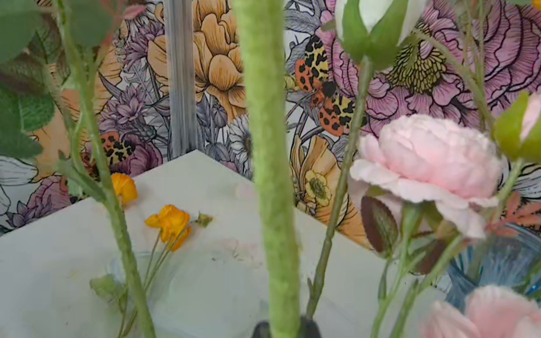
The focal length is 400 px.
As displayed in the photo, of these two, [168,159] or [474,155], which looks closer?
[474,155]

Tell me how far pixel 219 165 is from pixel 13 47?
2.290 feet

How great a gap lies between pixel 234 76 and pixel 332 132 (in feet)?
0.783

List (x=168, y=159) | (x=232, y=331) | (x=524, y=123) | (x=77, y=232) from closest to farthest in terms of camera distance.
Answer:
1. (x=524, y=123)
2. (x=232, y=331)
3. (x=77, y=232)
4. (x=168, y=159)

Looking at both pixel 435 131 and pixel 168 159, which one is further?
pixel 168 159

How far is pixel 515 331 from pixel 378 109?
0.480 m

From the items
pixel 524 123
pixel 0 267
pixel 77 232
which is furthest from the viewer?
pixel 77 232

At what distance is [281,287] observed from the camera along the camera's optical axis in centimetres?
8.2

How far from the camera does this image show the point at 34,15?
157mm

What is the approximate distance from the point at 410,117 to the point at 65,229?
2.086ft

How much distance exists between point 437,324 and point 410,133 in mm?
74

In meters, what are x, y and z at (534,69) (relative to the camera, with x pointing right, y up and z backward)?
(0.299, 0.105, -0.428)

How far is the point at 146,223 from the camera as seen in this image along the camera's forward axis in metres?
0.681

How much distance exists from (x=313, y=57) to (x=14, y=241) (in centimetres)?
53.7

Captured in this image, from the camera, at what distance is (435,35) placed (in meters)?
0.489

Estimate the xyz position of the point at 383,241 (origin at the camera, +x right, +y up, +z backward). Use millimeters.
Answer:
(55, -32, -197)

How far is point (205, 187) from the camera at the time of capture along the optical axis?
0.781 metres

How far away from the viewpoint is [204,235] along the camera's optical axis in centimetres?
67.1

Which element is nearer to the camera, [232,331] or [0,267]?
[232,331]

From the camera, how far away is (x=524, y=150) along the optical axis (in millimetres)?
170

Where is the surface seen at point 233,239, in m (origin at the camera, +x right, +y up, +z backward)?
(-0.058, -0.102, -0.666)

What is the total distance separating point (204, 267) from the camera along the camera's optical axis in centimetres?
61.6

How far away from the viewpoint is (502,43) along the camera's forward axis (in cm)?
43.9
